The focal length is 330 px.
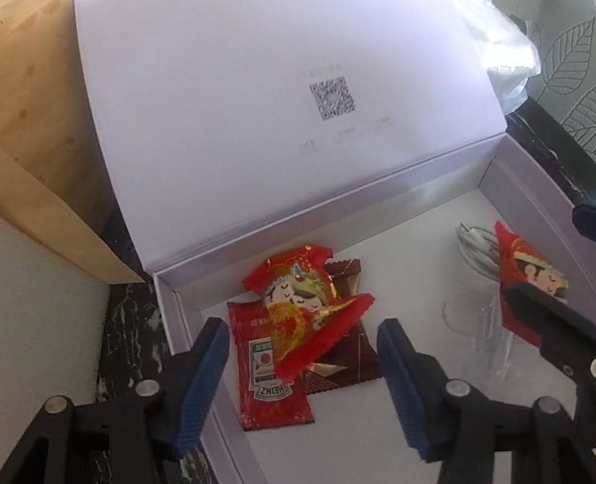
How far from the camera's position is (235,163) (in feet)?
0.47

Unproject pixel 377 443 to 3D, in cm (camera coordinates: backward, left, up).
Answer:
(-14.5, -4.1, -10.6)

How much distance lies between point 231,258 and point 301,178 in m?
0.05

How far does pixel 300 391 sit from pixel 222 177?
0.370 feet

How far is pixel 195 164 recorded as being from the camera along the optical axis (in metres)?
0.14

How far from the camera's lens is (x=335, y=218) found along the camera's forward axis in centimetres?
16.9

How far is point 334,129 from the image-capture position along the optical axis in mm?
150

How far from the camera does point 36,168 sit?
0.15 metres

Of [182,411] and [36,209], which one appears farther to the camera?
[36,209]

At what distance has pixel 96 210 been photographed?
20.8 centimetres

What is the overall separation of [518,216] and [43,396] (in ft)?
1.04

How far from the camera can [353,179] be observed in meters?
0.15

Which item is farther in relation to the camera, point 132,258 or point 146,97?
point 132,258

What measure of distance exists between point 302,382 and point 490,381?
108 mm

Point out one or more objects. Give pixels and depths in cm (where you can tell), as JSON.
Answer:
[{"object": "white box", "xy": [177, 319], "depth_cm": 14.3}, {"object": "coiled white cable", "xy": [475, 244]}, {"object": "brown paper bag", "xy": [10, 104]}, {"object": "Heinz ketchup sachet", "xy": [261, 382], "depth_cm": 16.2}, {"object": "brown packet", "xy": [342, 356], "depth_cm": 16.2}, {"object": "red cartoon candy packet", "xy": [299, 309], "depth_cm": 13.9}]

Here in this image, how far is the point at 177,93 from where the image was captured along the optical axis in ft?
0.44

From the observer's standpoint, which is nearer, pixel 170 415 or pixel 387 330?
pixel 170 415

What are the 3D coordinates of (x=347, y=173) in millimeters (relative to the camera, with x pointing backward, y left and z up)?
(-154, -24, 33)
